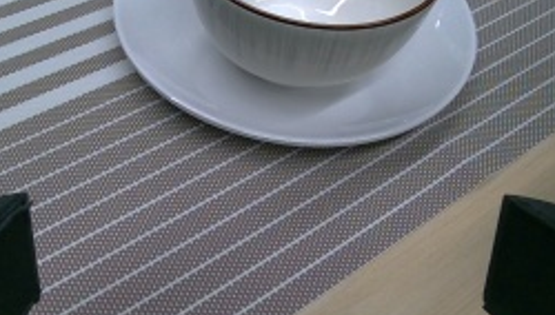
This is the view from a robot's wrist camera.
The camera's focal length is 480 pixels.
What margin of depth does point (496, 202) have over point (362, 289)?
Answer:
~3.7 cm.
What distance separates point (549, 87) from the camera?
Answer:
~29.6 cm.
please estimate depth for point (311, 216)
Answer:
~22.3 cm.
